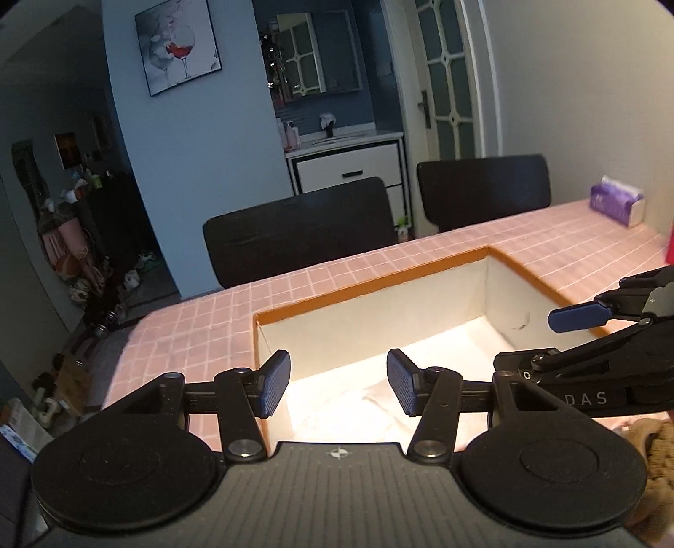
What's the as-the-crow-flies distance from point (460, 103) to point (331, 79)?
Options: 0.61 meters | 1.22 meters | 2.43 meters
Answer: 1.22 meters
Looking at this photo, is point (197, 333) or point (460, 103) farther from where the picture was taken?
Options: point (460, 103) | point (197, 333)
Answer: point (460, 103)
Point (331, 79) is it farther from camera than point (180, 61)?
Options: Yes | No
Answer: Yes
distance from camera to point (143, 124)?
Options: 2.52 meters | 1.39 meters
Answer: 1.39 meters
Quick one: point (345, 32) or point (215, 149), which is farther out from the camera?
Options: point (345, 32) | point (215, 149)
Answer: point (345, 32)
